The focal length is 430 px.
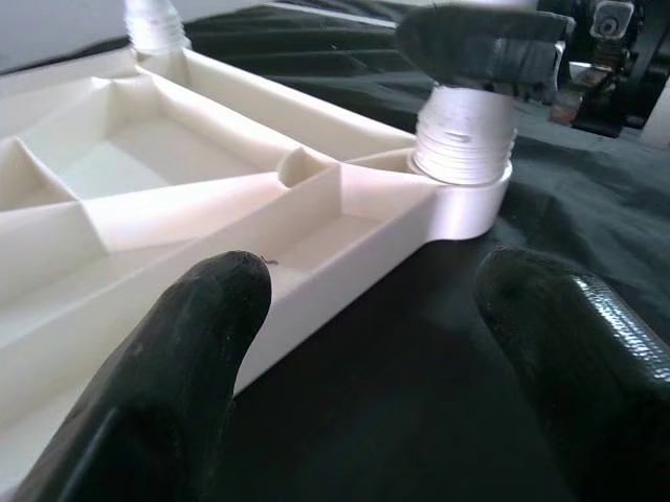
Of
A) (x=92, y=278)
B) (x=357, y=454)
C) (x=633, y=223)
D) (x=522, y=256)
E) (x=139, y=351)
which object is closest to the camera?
(x=139, y=351)

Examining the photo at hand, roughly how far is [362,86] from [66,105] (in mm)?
251

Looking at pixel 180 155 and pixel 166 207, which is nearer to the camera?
pixel 166 207

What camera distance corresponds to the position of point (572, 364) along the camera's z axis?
67 millimetres

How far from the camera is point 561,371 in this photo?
6.9cm

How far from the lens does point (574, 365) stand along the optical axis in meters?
0.067

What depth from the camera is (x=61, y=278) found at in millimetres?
209

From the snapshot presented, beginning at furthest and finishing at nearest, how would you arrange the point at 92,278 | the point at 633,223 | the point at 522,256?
1. the point at 633,223
2. the point at 92,278
3. the point at 522,256

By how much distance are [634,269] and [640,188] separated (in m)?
0.086

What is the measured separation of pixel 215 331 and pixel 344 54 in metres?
0.478

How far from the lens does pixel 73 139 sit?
309 millimetres

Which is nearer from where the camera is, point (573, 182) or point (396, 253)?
point (396, 253)

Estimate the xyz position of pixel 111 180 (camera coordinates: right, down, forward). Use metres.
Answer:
(-0.150, -0.045, 0.281)

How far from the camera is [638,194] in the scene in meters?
0.282

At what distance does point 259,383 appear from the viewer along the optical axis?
0.602 feet

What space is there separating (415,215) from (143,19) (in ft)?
0.968

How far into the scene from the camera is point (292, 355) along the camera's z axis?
194 millimetres

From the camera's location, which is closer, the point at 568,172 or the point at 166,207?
the point at 166,207

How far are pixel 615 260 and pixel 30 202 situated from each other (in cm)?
34.8

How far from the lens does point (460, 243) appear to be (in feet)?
0.817

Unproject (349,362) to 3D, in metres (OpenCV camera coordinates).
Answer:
(0.005, 0.051, 0.192)

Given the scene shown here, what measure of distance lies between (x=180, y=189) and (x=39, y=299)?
0.273ft

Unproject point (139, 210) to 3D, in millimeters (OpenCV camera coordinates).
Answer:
(-105, -20, 225)
